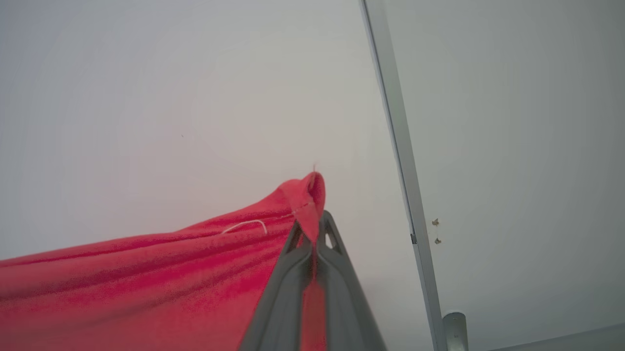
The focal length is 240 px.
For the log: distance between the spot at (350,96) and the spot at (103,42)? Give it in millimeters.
430

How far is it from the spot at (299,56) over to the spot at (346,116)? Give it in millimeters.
126

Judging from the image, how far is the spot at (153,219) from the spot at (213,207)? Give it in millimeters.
99

